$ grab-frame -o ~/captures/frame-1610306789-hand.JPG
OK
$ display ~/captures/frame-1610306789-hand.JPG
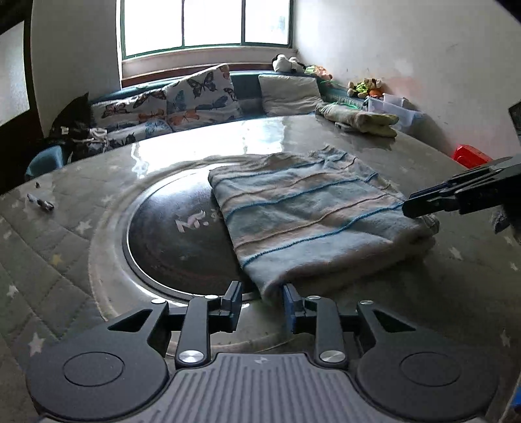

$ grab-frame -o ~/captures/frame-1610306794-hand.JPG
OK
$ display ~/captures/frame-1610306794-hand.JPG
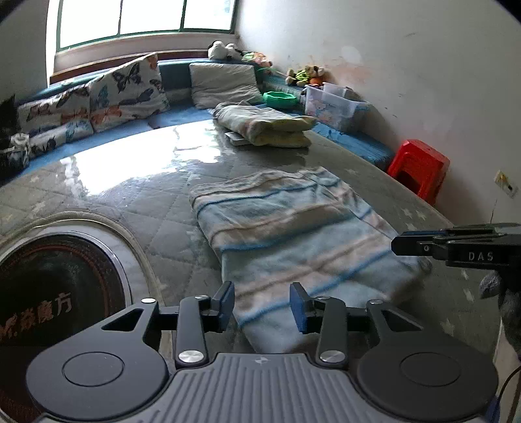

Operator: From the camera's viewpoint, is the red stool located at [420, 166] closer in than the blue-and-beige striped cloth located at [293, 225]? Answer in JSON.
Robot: {"result": false}
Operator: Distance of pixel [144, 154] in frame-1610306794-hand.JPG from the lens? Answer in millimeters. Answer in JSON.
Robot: {"result_mm": 374}
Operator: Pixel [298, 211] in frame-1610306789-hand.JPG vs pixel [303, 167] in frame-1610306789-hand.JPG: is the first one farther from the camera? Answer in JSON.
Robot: {"result": false}
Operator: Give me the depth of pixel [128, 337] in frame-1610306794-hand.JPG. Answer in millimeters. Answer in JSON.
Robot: {"result_mm": 63}
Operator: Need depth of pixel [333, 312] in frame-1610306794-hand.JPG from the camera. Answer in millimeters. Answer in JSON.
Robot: {"result_mm": 90}
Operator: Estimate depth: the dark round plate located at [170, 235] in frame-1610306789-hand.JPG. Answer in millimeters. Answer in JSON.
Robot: {"result_mm": 241}
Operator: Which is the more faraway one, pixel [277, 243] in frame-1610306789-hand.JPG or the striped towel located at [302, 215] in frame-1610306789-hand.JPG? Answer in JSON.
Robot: {"result": "striped towel located at [302, 215] in frame-1610306789-hand.JPG"}
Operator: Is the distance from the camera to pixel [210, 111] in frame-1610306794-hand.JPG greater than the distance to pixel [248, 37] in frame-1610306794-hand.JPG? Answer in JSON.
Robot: {"result": false}
